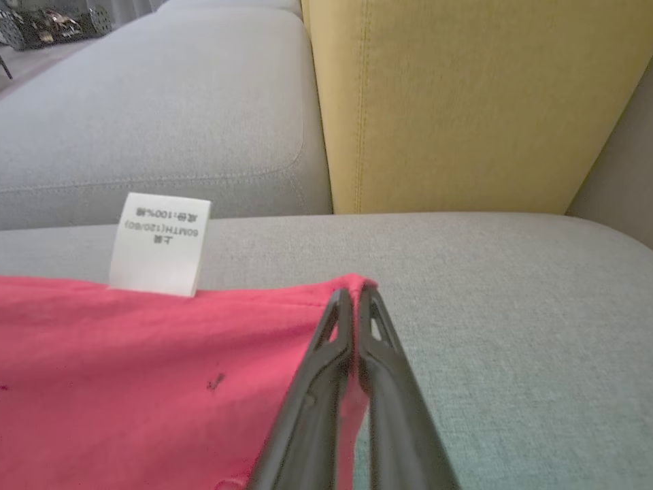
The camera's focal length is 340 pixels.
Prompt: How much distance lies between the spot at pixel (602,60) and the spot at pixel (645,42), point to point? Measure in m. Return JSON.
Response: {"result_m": 0.041}

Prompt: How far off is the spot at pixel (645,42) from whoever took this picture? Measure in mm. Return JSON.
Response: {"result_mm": 281}

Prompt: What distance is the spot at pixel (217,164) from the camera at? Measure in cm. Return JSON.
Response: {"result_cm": 42.5}

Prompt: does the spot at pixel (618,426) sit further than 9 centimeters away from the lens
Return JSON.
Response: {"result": true}

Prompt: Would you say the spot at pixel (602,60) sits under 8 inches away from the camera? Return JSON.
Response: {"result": false}

